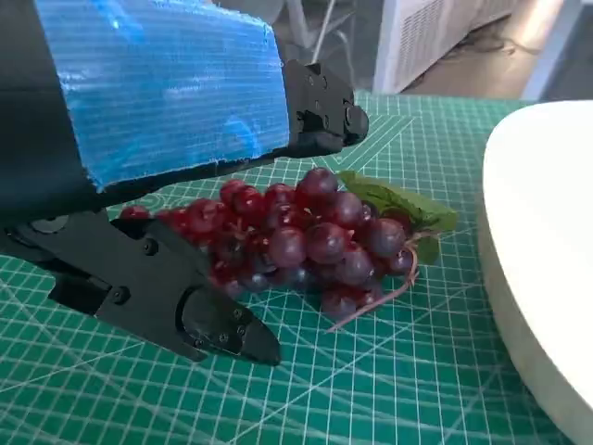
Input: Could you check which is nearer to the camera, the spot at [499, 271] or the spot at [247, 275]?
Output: the spot at [499, 271]
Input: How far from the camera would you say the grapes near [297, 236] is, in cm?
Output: about 15.7 centimetres
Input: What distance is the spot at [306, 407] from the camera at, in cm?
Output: about 15.7 centimetres
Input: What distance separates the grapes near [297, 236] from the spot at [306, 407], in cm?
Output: about 7.4 centimetres
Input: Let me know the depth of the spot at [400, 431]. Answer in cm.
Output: about 14.9 centimetres
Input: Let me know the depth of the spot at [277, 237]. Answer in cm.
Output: about 15.8 centimetres
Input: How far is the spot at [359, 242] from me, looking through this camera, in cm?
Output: about 16.8 centimetres
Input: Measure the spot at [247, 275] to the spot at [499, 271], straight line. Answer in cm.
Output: about 10.7 centimetres
